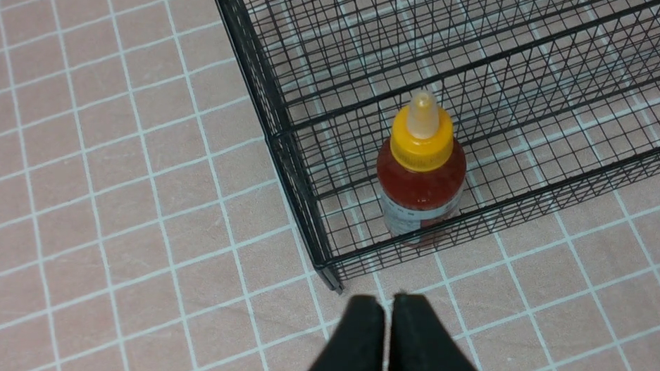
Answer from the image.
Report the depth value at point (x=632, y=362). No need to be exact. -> 0.43 m
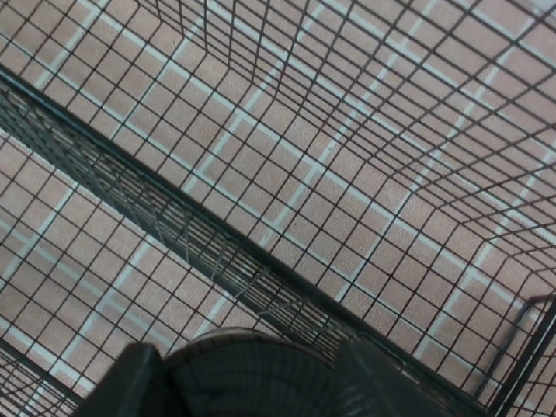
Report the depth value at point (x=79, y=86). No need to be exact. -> 0.38 m
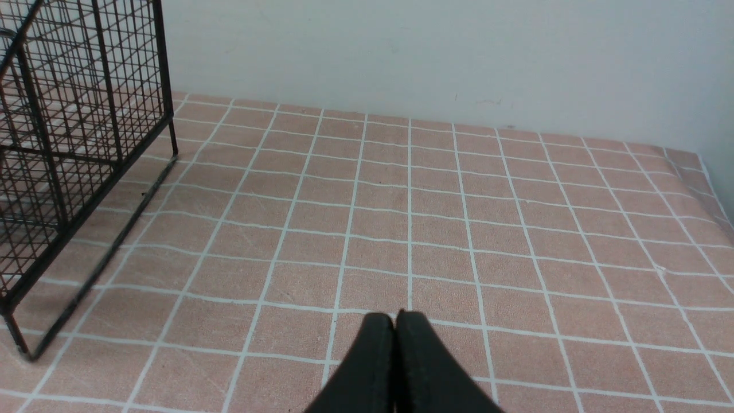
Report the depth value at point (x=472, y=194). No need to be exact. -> 0.48 m
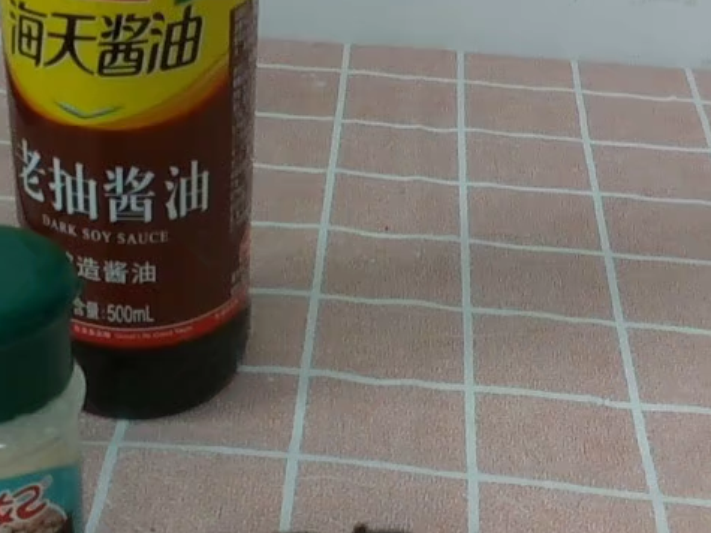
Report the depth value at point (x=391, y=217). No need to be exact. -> 0.48 m
